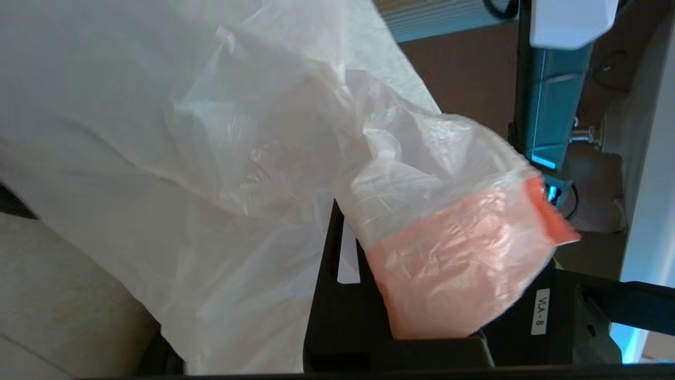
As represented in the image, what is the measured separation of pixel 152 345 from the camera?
1.881 ft

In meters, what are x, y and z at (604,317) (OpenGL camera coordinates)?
(0.183, -0.085, -0.235)

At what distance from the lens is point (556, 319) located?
22.0 centimetres

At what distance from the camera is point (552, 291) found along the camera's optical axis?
231 mm

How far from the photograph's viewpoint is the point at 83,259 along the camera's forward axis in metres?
0.533

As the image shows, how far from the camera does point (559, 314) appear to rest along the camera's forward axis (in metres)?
0.221

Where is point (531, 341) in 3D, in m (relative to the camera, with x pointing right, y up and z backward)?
(0.122, -0.093, -0.216)

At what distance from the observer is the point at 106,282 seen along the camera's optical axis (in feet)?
1.807

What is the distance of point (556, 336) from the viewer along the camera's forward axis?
21.3 centimetres

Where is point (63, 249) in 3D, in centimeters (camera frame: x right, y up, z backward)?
(-41.6, -8.3, -51.6)

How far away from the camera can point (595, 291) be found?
0.766 feet

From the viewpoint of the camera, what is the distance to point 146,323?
1.936ft
